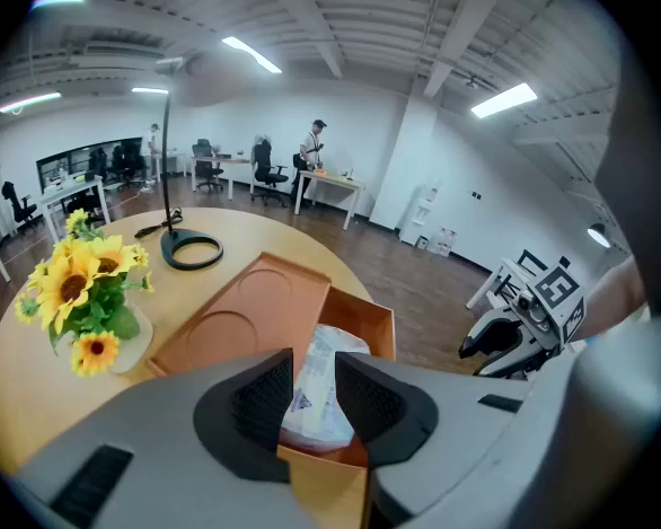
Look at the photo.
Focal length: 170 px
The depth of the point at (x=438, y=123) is 242 centimeters.
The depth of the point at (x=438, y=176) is 287 centimeters.
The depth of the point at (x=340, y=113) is 274 centimeters.
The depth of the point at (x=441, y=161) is 274 centimeters.
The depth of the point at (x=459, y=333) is 151 centimeters.
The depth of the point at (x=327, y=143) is 306 centimeters.
